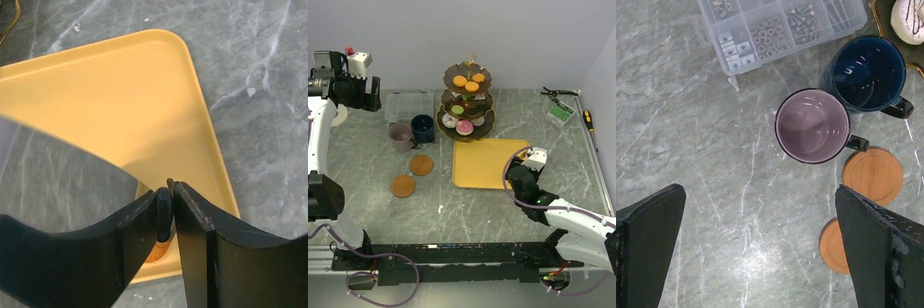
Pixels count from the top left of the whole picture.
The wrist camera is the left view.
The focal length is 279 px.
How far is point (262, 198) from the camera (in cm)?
22.0
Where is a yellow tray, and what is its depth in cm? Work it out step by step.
Location: (115, 109)
Endpoints: (88, 152), (152, 29)
Span in the image = √((152 − 88)² + (152 − 29)²) = 139 px
Physical span ≈ 13.7 cm
Depth = focal length × physical span ÷ span in the image = 279 × 13.7 ÷ 139 = 27.5 cm
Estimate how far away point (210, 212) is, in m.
0.095
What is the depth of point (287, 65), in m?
0.255
